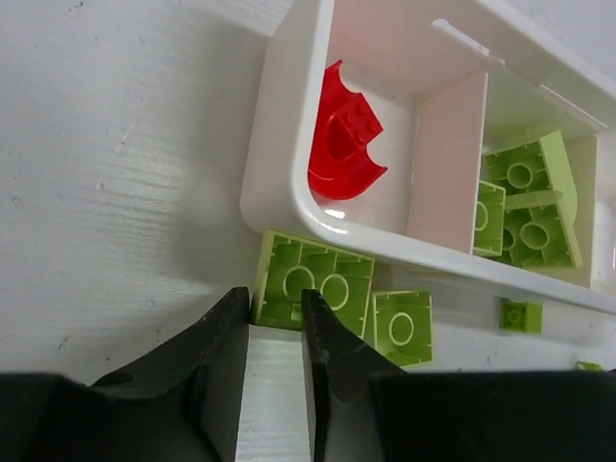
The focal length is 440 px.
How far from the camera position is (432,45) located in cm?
17.4

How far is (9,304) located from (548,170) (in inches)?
8.82

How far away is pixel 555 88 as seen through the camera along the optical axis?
0.192 metres

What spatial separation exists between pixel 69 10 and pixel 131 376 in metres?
0.128

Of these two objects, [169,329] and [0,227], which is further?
[169,329]

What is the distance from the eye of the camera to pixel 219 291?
15.9 centimetres

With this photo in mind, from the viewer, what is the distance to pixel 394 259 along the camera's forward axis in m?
0.131

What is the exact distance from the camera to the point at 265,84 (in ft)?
0.536

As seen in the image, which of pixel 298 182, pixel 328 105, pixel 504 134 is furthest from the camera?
pixel 504 134

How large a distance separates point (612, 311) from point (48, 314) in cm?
21.3

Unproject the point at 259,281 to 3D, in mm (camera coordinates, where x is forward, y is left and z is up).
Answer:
(146, 16, -17)

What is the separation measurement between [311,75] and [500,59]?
10.3 centimetres

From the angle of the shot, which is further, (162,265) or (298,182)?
(162,265)

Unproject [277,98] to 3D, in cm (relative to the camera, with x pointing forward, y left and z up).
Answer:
(14.1, 1.0, 4.2)

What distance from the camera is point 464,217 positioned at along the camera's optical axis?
173 mm

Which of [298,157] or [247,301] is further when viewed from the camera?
[247,301]

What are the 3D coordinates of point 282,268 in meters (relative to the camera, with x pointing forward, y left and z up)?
(0.150, 0.009, -0.013)

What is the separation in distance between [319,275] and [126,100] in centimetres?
9.0

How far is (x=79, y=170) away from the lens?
0.456 ft

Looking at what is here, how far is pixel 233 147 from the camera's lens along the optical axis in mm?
167

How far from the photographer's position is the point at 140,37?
153 millimetres

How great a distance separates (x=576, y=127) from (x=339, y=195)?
0.136m

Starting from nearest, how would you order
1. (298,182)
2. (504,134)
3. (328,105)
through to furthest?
(298,182), (328,105), (504,134)
